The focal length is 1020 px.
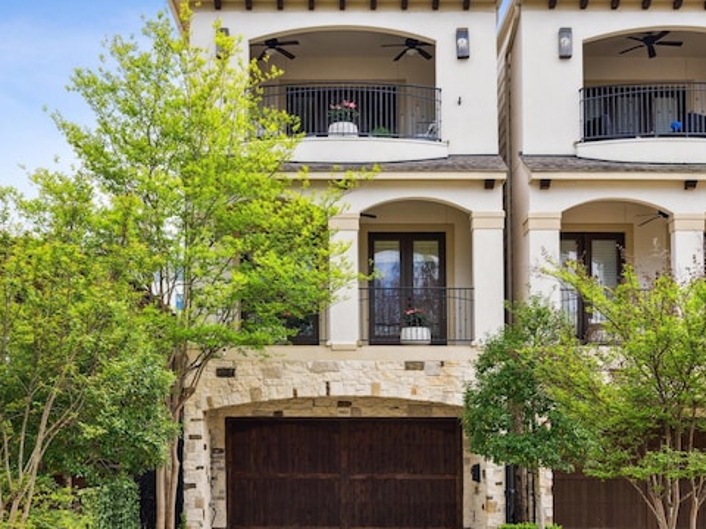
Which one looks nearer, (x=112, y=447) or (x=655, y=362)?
(x=655, y=362)

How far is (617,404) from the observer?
34.0ft

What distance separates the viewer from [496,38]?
18.7 metres

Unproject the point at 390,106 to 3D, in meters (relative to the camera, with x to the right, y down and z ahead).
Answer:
(0.74, -3.13, 20.19)

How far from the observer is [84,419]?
39.2 feet

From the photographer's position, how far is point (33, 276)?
11.1 m

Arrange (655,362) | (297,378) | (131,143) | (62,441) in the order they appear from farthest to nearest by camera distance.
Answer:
(297,378) → (131,143) → (62,441) → (655,362)

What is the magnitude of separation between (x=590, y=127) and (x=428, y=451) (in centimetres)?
689

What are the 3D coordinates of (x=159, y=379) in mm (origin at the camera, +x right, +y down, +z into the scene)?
(-2392, 1431, 12717)

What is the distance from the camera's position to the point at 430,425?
1922 centimetres

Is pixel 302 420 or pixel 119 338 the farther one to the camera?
pixel 302 420

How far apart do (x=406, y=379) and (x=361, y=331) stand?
1.50m

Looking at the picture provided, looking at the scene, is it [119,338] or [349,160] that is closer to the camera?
[119,338]

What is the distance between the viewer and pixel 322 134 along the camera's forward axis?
18926mm

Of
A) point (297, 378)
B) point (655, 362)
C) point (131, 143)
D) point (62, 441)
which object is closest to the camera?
point (655, 362)

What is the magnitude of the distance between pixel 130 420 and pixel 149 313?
230 centimetres

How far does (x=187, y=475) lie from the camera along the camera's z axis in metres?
17.9

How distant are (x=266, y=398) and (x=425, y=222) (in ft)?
15.4

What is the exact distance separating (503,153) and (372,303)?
4.39 meters

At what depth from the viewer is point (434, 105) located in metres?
19.7

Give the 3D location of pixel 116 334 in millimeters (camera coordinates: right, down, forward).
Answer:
(-2620, 777, 11439)

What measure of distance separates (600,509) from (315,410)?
5628 mm

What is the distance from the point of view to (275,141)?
1580 cm
